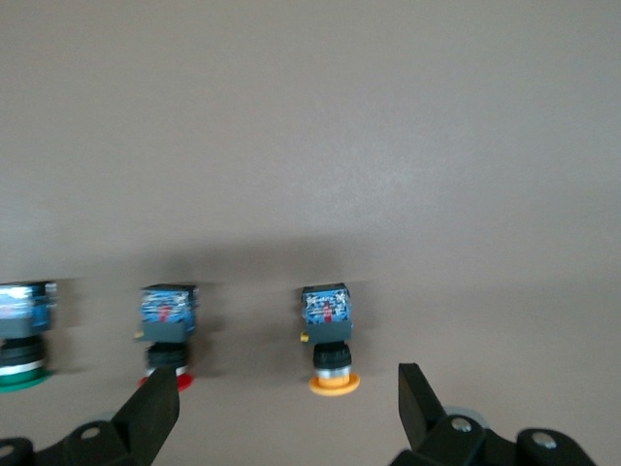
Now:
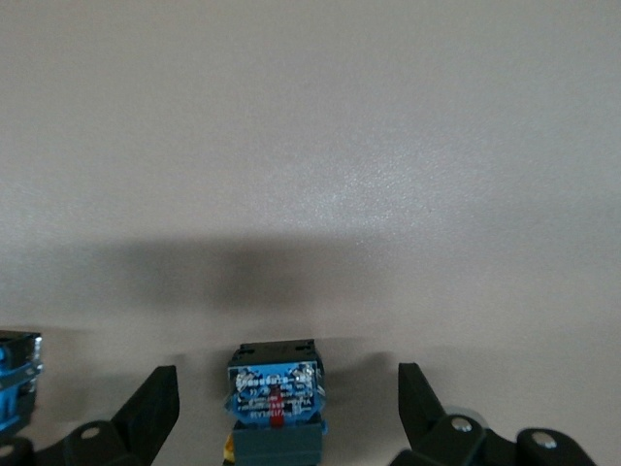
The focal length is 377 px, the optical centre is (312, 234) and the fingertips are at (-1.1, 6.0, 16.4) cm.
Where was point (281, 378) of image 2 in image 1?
[329, 297]
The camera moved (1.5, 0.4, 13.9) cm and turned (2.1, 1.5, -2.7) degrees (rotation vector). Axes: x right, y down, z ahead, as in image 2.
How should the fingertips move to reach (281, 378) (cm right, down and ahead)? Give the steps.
Same point in image 1: (329, 297)
Lens distortion: small
Without the rotation = (329, 297) rotated by (-2.1, -1.5, 2.7) degrees = (316, 312)
Shift in y = 312 − 378 = -66 px
Pixels from centre = 312 − 234 = 78 px
Depth = (focal length × move down − pixels from centre × move ahead) / shift = (377 × 0.4 − 78 × 13.9) / (-66) = (150.8 − 1084.2) / (-66) = -933.4 / (-66) = 14.1 cm
Right of the camera = (x − centre x) × depth / focal length = (281 − 312) × 14.1 / 377 = -1.2 cm
Down from the camera = (y − centre y) × depth / focal length = (378 − 234) × 14.1 / 377 = 5.4 cm
Offset = (right, down, depth) − fingertips = (-1.2, 5.4, 14.1) − (-1.1, 6.0, 16.4) = (-0.1, -0.6, -2.3) cm
Between the fingers? yes
